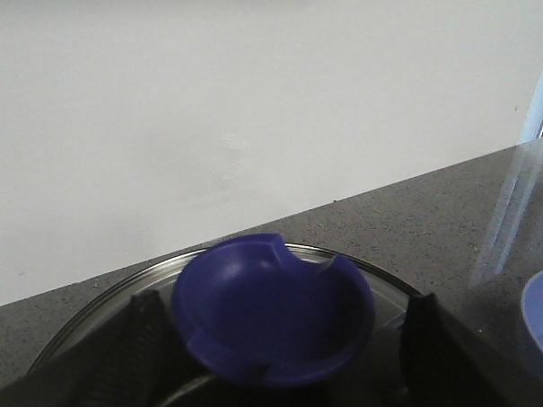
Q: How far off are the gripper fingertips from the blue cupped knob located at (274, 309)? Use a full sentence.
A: The distance from the fingertips to the blue cupped knob located at (274, 309) is 2.3 cm.
